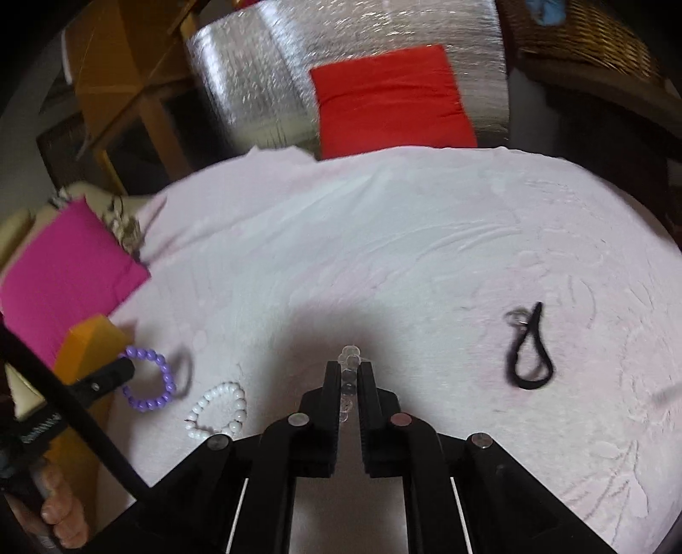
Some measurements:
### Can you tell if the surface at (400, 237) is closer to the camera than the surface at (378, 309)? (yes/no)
no

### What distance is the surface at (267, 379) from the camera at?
Estimated at 19.3cm.

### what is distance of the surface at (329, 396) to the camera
8.6cm.

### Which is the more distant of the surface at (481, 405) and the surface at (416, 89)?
The surface at (416, 89) is the more distant one.

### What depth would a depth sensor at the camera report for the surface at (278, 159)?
The surface at (278, 159) sits about 46.5cm away.

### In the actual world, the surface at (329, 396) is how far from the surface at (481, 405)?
Roughly 11.0cm in a straight line.

